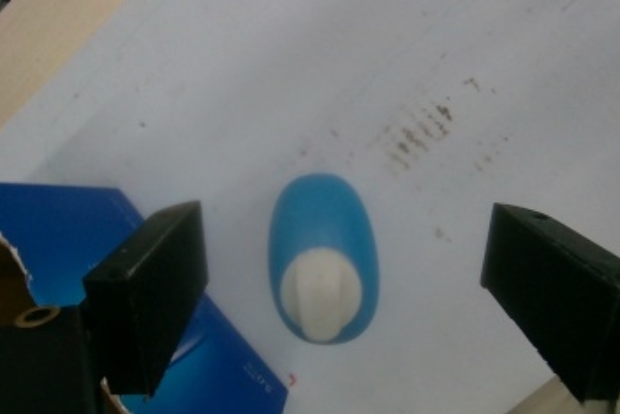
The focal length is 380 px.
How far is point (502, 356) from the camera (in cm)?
33.2
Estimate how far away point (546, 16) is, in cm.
31.2
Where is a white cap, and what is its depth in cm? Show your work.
Pixel: (321, 286)
Opposite edges: (291, 262), (350, 321)
Span in pixels = sqrt((350 - 291)^2 + (321 - 262)^2) = 83 px
True span: about 3.3 cm
Distance from the camera = focal length * true span / span in pixels = 380 * 3.3 / 83 = 15.1 cm
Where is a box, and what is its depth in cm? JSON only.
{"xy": [22, 235], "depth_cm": 21.0}
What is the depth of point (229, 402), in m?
0.266
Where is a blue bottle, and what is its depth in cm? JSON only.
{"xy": [323, 247], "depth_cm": 16.2}
